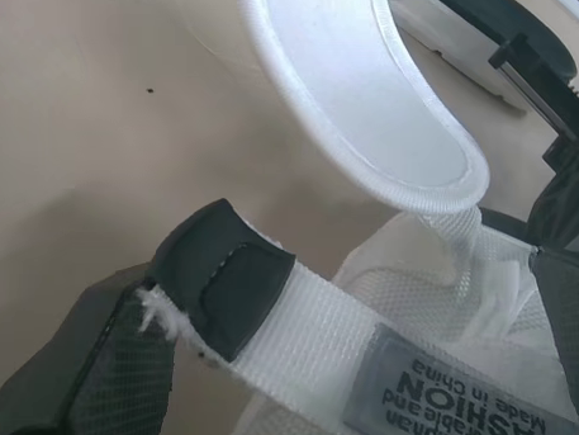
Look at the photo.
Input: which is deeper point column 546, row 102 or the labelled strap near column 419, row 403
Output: My answer is point column 546, row 102.
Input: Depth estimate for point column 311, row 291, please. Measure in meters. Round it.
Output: It's 0.08 m away.
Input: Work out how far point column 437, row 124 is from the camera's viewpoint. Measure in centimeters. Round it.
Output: About 13 cm.
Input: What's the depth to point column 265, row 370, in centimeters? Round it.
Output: Depth: 7 cm.
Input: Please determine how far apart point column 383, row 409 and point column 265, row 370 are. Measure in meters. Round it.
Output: approx 0.02 m
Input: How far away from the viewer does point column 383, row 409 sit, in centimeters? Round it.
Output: Its depth is about 7 cm.
